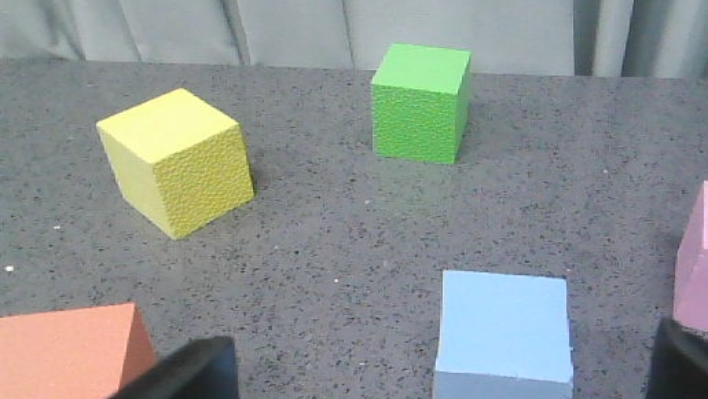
Q1. How wide is the yellow textured cube located at x=175, y=152, for grasping purposes (metres)? Use a full sentence.
A1. Measured across, the yellow textured cube located at x=175, y=152 comes to 0.089 m.

Q2. What distance is the green cube located at x=419, y=83 from the camera at (metres)? Use a full sentence.
A2. In this image, the depth of the green cube located at x=419, y=83 is roughly 0.461 m.

